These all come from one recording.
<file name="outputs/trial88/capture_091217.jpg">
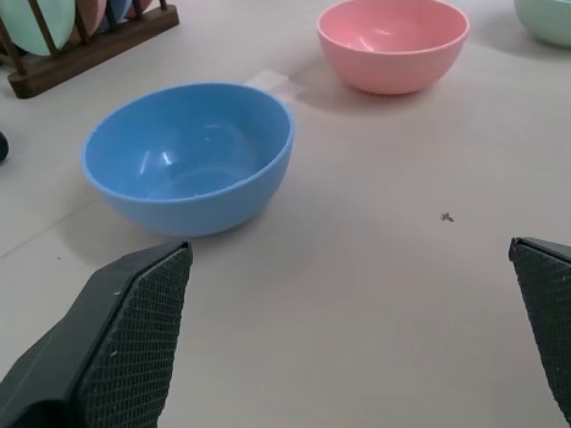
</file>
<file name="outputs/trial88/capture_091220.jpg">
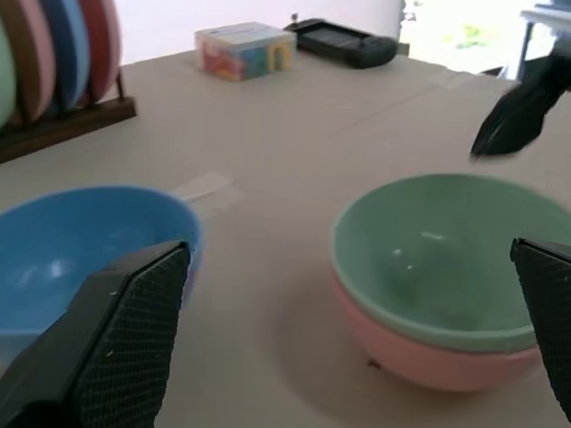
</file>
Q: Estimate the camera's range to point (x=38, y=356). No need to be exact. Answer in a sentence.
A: From the viewpoint of this photo, point (x=38, y=356) is 6 centimeters away.
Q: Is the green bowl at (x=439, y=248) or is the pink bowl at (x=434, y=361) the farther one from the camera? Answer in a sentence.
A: Of the green bowl at (x=439, y=248) and the pink bowl at (x=434, y=361), the more remote from the camera is the green bowl.
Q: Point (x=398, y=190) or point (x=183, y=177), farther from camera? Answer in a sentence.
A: Between point (x=183, y=177) and point (x=398, y=190), the one that lies farther from the camera is point (x=183, y=177).
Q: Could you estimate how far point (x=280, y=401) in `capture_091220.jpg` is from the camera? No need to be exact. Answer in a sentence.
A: The camera sees point (x=280, y=401) in `capture_091220.jpg` at a depth of 24 centimeters.
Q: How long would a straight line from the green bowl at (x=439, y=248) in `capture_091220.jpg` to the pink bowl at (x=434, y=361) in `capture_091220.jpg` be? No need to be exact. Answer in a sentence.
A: The straight-line distance between the green bowl at (x=439, y=248) in `capture_091220.jpg` and the pink bowl at (x=434, y=361) in `capture_091220.jpg` is 11 centimeters.
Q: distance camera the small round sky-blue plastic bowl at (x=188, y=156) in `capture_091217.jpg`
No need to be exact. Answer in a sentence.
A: The small round sky-blue plastic bowl at (x=188, y=156) in `capture_091217.jpg` sits 35 centimeters from the camera.
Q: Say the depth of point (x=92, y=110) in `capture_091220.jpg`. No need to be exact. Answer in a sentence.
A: The camera's distance to point (x=92, y=110) in `capture_091220.jpg` comes out to 54 centimeters.
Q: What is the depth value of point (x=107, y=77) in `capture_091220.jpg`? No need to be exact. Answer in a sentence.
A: Relative to the camera, point (x=107, y=77) in `capture_091220.jpg` sits at a depth of 52 centimeters.
